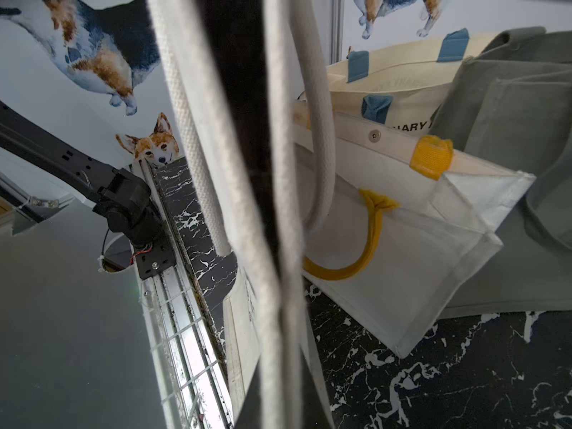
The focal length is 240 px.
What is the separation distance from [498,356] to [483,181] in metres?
0.249

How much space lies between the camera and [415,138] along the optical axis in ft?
0.864

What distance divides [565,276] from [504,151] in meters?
0.221

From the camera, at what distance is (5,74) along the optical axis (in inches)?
19.25

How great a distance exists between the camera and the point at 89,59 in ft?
1.788

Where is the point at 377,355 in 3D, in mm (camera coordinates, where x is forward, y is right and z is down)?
(338, 129, 187)

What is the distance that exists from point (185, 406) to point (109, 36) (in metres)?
0.705

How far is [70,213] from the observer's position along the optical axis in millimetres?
626

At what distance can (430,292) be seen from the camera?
23.9 cm

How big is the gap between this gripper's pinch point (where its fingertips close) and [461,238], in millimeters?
175

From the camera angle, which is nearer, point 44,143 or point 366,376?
point 366,376

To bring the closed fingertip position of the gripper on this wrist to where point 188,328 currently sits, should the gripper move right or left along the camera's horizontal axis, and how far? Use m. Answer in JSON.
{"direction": "left", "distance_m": 0.164}

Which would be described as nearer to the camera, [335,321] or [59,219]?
[335,321]

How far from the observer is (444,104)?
0.870ft

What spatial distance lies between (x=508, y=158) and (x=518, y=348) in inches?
9.97

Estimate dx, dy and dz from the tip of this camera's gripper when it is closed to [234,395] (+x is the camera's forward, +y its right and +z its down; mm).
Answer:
(233, -71, 182)

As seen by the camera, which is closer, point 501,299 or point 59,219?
point 501,299

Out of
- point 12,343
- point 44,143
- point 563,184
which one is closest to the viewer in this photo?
point 563,184

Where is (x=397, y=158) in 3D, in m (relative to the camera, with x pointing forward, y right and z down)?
(0.281, 0.129, -0.061)

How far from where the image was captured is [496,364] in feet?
1.025

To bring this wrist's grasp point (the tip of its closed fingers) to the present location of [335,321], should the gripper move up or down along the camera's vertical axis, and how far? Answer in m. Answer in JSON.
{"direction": "down", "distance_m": 0.105}

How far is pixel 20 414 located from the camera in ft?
1.160

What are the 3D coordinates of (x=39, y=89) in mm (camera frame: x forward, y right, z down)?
(528, -543, -257)

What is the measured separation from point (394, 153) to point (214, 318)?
1.185ft

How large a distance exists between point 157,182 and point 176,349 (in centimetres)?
44.3

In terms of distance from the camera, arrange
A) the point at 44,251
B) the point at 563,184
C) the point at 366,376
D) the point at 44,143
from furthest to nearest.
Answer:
the point at 44,251 → the point at 44,143 → the point at 366,376 → the point at 563,184

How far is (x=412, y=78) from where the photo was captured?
422mm
